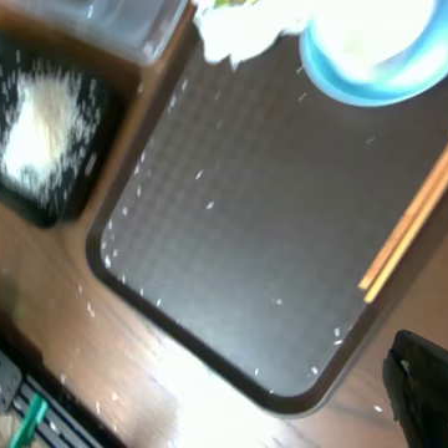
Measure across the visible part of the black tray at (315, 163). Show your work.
Real span: about 25.8 cm
Edges: (191, 52), (409, 202)
Span in the image = sqrt((409 - 191)^2 + (202 - 52)^2) = 265 px
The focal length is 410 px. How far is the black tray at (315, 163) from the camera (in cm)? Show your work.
Distance from the camera = focal length * real span / span in the image = 410 * 25.8 / 265 = 39.9 cm
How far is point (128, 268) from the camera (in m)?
0.454
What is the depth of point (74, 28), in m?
0.495
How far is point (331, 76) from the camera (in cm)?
33.0
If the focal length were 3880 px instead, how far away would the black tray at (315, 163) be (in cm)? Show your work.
Distance from the camera = focal length * real span / span in the image = 3880 * 25.8 / 265 = 377.8 cm
